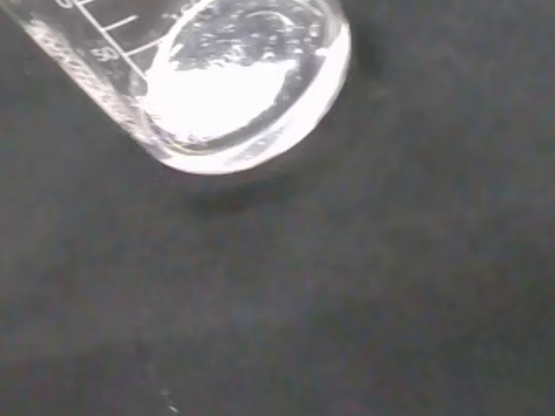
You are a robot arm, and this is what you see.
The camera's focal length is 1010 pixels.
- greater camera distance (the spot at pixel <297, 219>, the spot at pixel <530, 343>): spot at pixel <297, 219>
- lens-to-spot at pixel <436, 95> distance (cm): 24.1
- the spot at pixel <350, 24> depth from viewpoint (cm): 26.3
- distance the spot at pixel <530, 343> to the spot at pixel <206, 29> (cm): 9.2
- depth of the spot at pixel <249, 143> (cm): 24.1
